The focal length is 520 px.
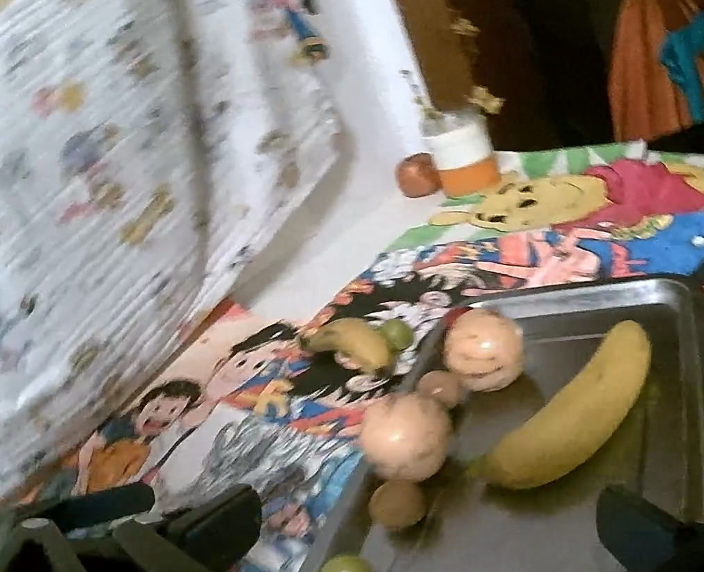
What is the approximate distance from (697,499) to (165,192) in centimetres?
51.3

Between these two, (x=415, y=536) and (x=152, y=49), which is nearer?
(x=415, y=536)

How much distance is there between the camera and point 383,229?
2.238ft

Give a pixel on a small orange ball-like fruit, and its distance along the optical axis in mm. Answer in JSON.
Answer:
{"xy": [415, 173], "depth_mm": 722}

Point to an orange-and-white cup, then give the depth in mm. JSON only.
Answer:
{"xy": [464, 152], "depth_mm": 643}

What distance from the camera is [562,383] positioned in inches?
11.93

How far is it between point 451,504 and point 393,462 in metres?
0.04

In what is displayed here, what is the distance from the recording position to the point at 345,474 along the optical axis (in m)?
0.31

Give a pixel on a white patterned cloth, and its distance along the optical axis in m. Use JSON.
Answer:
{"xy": [40, 162], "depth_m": 0.411}

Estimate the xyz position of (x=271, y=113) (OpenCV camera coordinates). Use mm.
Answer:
(-97, -203, 586)

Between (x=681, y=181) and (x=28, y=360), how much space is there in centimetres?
68.8

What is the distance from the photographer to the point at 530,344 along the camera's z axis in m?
0.35

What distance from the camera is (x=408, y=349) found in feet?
1.36

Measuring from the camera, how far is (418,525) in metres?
0.26

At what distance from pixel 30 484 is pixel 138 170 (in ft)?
1.08

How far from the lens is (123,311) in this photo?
1.584 feet

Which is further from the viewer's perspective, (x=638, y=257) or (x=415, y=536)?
(x=638, y=257)

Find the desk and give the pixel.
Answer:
(631, 211)

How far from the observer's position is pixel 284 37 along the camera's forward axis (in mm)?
595

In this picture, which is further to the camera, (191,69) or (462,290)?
(191,69)

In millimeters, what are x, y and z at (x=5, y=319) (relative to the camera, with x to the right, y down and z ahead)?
(-319, 17, 399)
